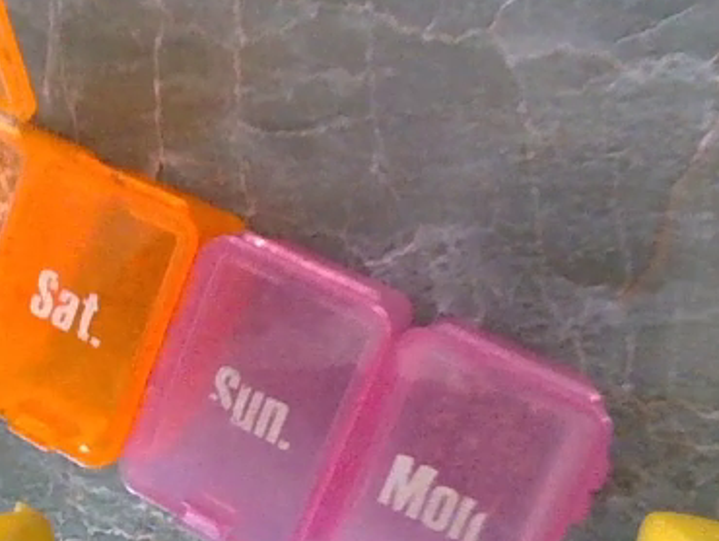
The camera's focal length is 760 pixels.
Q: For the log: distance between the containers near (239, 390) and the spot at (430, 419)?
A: 2.5 cm
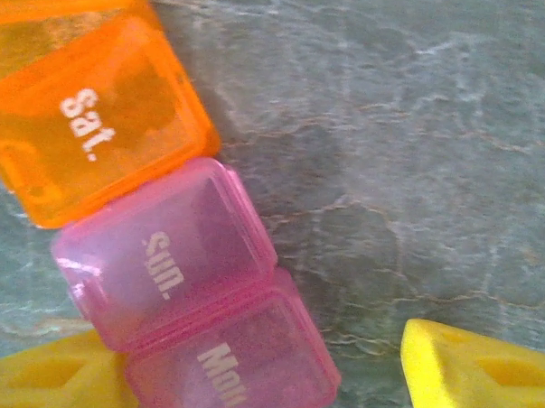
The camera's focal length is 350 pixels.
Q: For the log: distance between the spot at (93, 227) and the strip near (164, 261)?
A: 1.5 cm
